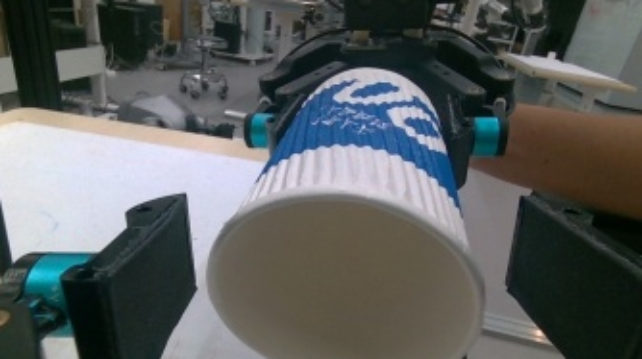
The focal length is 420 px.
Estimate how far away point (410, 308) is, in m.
0.095
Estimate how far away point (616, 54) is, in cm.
388.7
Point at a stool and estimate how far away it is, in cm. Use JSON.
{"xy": [195, 81], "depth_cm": 327.9}
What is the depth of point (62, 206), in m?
0.362
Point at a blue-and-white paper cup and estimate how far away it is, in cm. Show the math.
Location: (345, 285)
Endpoints: (208, 270), (459, 205)
Size in pixels = sqrt((459 - 208)^2 + (270 - 205)^2) = 259 px
True size: about 6.1 cm
Depth = focal length * true size / size in pixels = 420 * 6.1 / 259 = 9.9 cm
